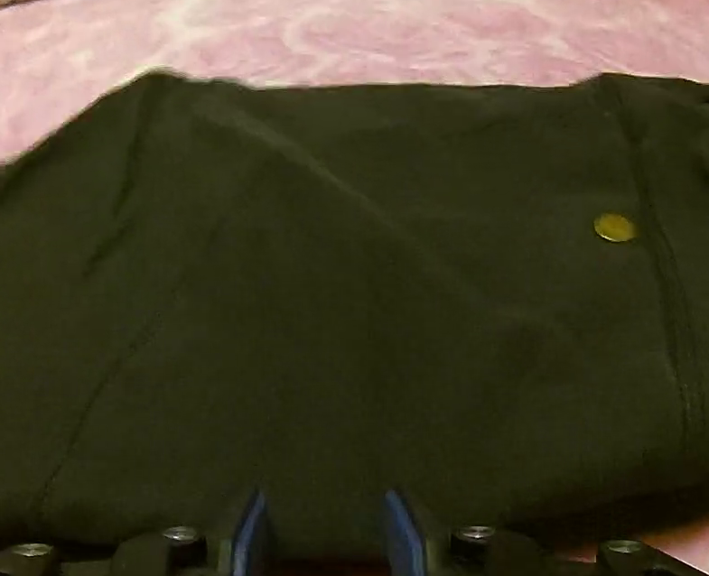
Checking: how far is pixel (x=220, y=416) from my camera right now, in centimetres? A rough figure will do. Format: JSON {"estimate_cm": 19}
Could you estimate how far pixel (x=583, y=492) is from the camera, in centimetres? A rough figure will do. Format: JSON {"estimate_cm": 16}
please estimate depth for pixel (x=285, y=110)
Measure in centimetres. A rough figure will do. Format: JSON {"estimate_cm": 30}
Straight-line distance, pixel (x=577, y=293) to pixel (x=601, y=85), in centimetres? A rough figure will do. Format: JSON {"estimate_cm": 13}
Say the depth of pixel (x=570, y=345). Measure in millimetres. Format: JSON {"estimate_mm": 192}
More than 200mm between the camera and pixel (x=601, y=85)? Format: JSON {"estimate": true}
